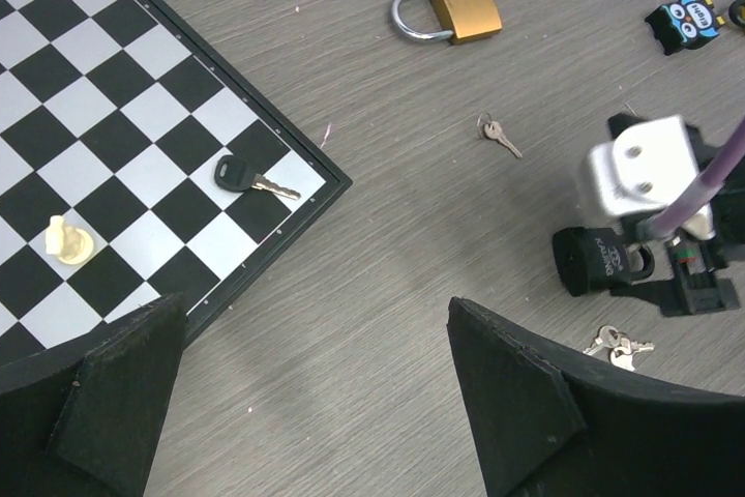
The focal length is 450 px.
Query: In which lateral direction, left or right, does the key @ <237, 178> sit relative to the gripper?
Result: That's left.
Query: How far apart sideways are the gripper tips and the chessboard @ <69, 108>, and in what direction, in m?
Result: About 0.178 m to the left, I think.
Query: Give the lateral move that would center the gripper on the black padlock @ <593, 264>. Use m.
Result: About 0.220 m to the right, I think.
Query: Tell me whether the jaws would still fall short of the key @ <237, 178> once pushed 0.4 m along their axis. Return a boolean.
Result: false
Query: If the gripper moves 0.1 m in the direction it points, is it still short of the chessboard @ <69, 108>, or not? Return a boolean.
Result: true
